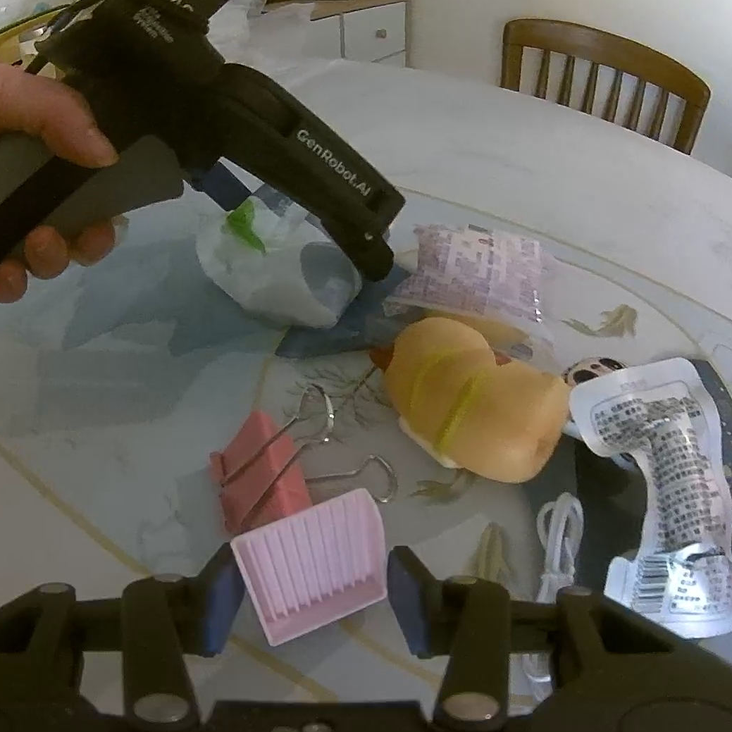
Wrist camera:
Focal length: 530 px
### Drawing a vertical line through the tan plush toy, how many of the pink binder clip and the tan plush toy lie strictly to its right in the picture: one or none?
none

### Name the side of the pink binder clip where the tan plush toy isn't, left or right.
left

